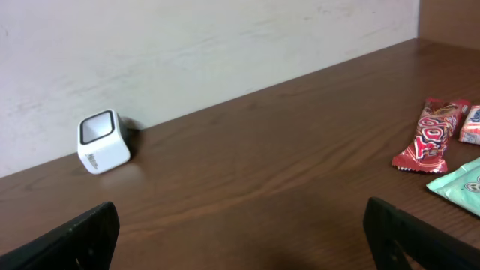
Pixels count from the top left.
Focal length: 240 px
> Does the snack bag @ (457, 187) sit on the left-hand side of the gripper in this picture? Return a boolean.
false
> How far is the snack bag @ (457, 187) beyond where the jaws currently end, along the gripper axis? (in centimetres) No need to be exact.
13 centimetres
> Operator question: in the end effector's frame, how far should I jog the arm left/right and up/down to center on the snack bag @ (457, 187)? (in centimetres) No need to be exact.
22 centimetres right, 8 centimetres down
